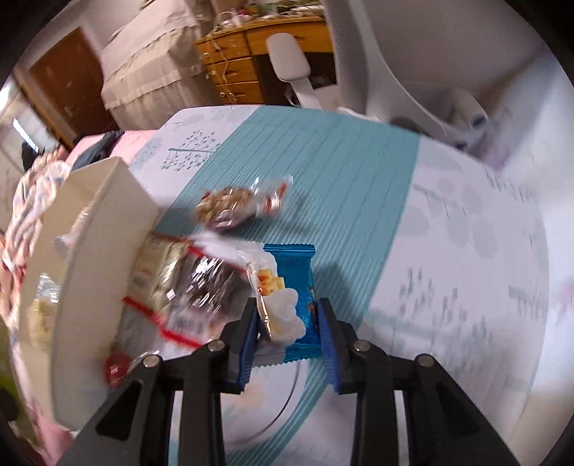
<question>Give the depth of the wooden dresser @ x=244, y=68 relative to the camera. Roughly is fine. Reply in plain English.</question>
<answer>The camera is separated from the wooden dresser @ x=244, y=68 by 0.83 meters.</answer>
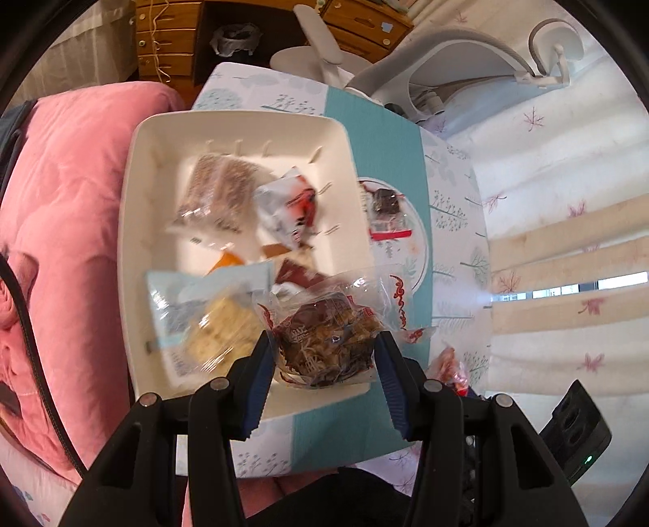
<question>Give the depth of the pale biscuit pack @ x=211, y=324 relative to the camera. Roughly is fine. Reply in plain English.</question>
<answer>The camera is separated from the pale biscuit pack @ x=211, y=324 by 0.20 meters.</answer>
